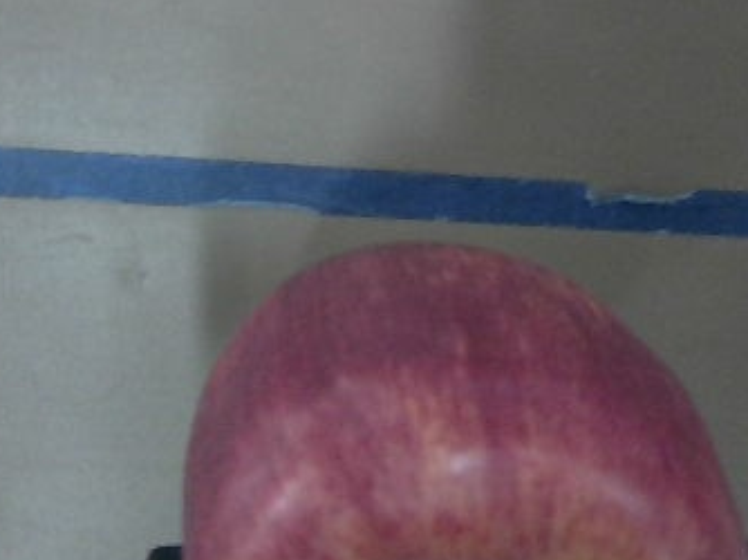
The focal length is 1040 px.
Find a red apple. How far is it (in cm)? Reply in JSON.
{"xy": [466, 534], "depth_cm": 11.5}
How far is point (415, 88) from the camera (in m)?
0.213
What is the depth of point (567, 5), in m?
0.211
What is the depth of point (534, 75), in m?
0.214
